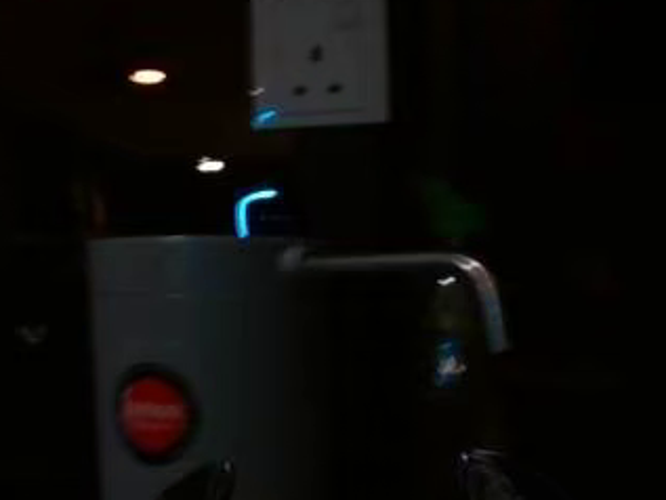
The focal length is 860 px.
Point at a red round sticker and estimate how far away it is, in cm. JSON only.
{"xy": [154, 404], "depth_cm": 40.4}
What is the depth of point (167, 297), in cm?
39.9
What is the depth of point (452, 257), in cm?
36.7
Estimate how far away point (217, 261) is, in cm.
40.0
